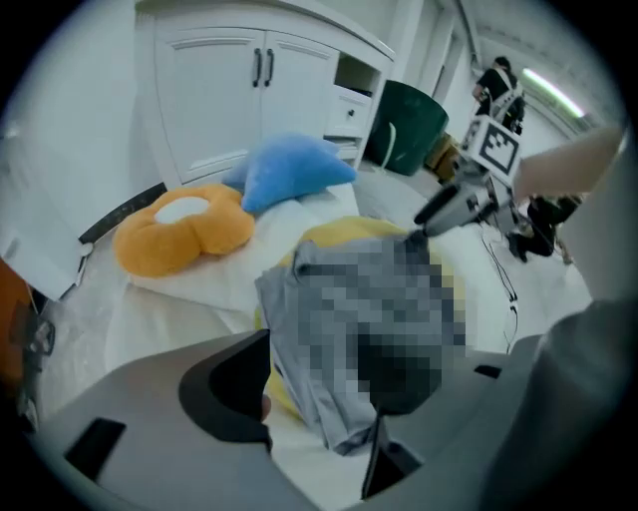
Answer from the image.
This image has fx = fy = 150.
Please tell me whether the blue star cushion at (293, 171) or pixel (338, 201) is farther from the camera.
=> Pixel (338, 201)
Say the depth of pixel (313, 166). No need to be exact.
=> 295 mm
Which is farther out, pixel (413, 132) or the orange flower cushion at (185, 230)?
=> Pixel (413, 132)
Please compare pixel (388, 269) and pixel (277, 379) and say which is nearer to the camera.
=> Pixel (277, 379)
